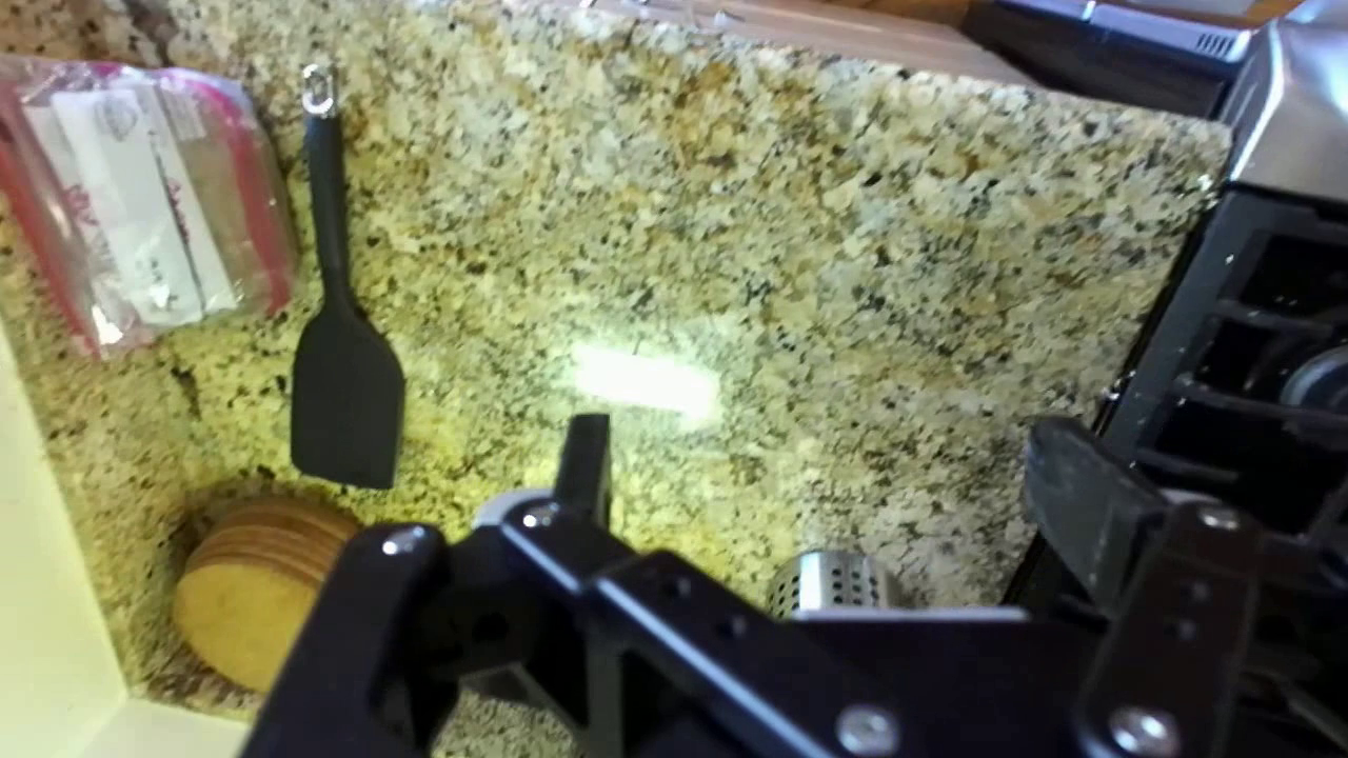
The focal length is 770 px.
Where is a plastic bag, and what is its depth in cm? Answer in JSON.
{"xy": [147, 199], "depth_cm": 49.8}
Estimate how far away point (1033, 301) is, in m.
0.53
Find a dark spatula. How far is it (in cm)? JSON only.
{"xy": [348, 400], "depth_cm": 63.7}
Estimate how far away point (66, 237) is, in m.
0.51
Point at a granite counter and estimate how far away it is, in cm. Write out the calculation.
Position in the image: (789, 232)
Edges: (19, 356), (1124, 356)
Apparent size = 1124 − 19 = 1105 px
True size ≈ 77.2 cm
Distance = focal length × true size / apparent size = 770 × 77.2 / 1105 = 53.8 cm
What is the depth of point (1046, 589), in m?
0.63
